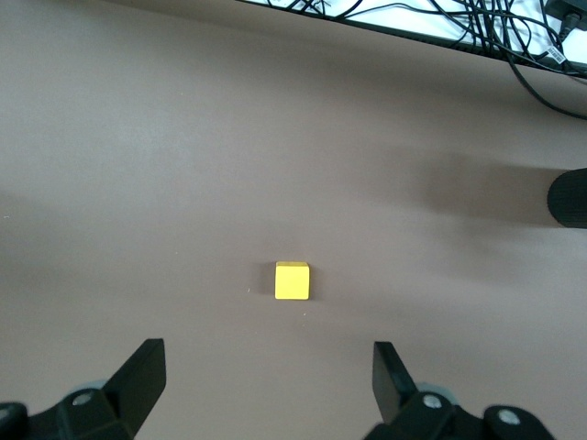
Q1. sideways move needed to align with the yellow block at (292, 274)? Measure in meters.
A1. 0.009 m right

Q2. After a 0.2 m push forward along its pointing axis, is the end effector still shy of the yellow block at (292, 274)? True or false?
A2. true

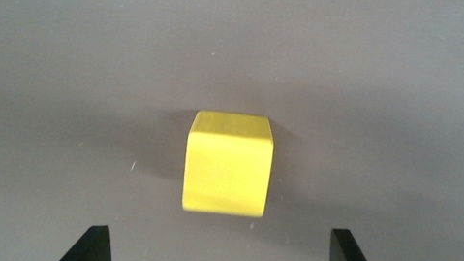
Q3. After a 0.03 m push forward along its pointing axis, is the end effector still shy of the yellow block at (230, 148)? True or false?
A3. true

